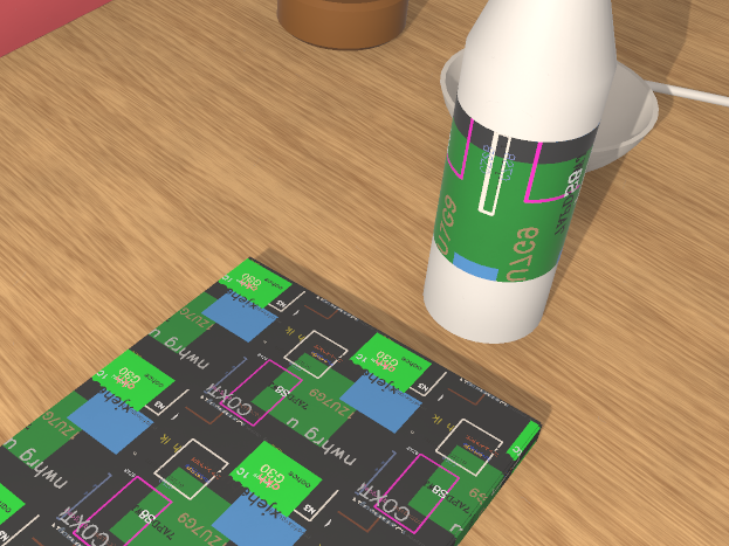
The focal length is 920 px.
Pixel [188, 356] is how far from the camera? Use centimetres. I'd say 40.4 cm.
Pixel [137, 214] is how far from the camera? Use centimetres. I'd say 49.1 cm.
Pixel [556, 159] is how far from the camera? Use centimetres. I'd say 37.1 cm.
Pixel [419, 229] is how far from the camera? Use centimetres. I'd say 50.0 cm.
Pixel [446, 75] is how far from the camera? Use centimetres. I'd say 54.7 cm.
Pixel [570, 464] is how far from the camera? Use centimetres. I'd say 39.2 cm.
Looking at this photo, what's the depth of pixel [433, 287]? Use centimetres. Estimated at 44.2 cm.
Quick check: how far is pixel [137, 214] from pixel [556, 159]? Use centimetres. roughly 23.2 cm
